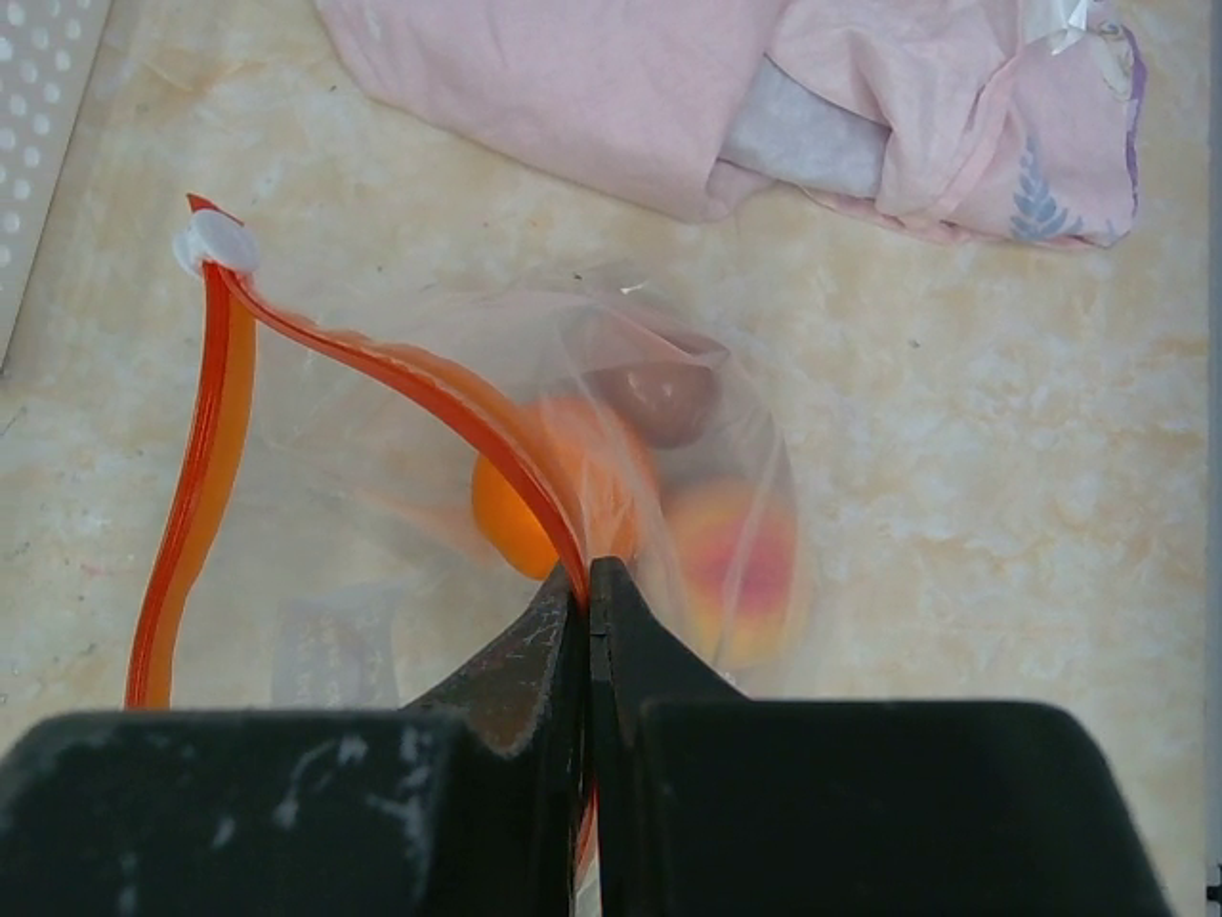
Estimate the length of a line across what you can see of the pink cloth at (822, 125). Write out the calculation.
True size: about 35.1 cm
Edge pixels: (436, 125), (1137, 125)
Apparent size = 1137 - 436 = 701 px
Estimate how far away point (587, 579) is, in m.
0.126
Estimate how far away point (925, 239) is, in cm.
38.5
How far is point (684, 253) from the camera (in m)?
0.371
